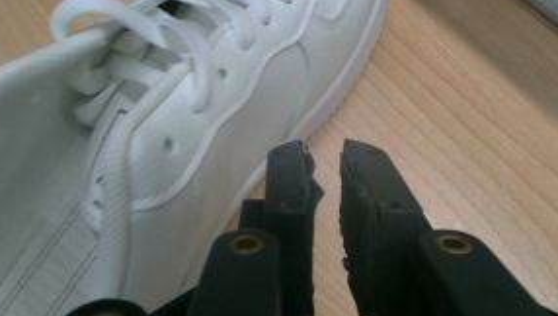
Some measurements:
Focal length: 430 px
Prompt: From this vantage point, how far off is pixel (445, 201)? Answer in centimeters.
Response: about 19.8 centimeters

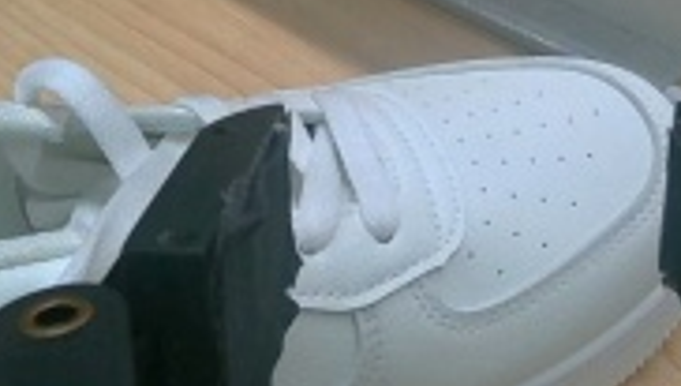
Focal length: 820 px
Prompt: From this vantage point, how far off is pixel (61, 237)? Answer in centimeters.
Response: about 13.2 centimeters

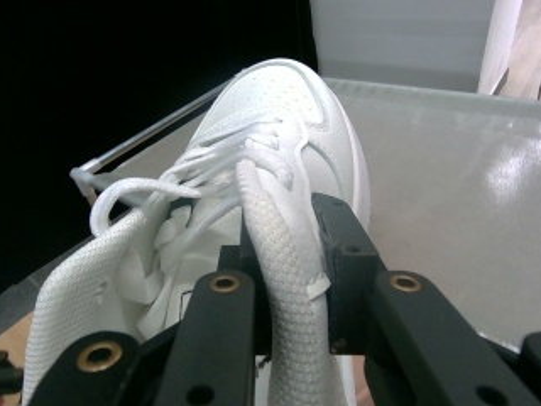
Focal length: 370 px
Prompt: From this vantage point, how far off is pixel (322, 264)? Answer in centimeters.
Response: about 8.5 centimeters

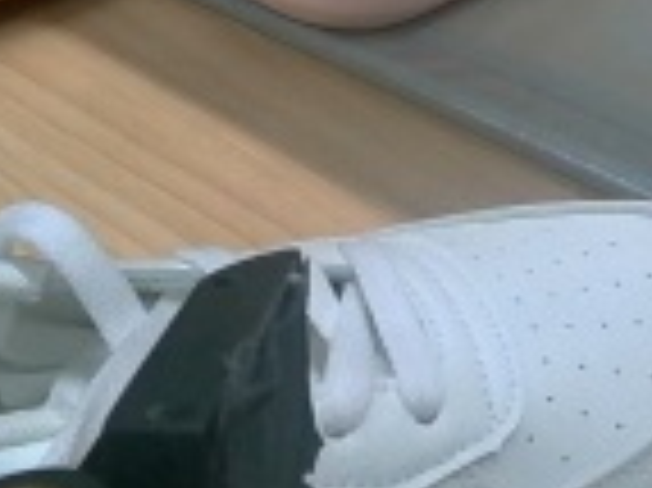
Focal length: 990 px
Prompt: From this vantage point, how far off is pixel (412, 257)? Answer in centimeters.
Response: about 19.6 centimeters

